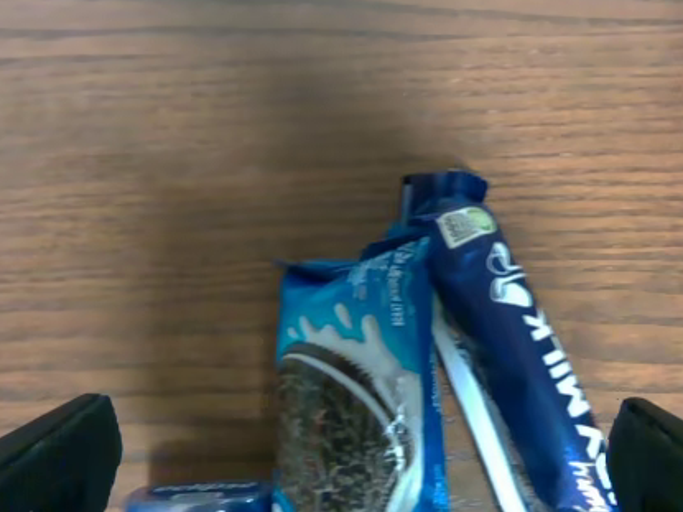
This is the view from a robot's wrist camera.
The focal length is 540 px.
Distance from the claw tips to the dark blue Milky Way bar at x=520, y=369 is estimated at 70 mm.
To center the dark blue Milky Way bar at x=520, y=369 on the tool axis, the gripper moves 46 mm right and 27 mm down.
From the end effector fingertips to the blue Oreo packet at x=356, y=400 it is 37 mm.
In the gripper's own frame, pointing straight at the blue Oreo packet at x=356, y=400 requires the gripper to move down.
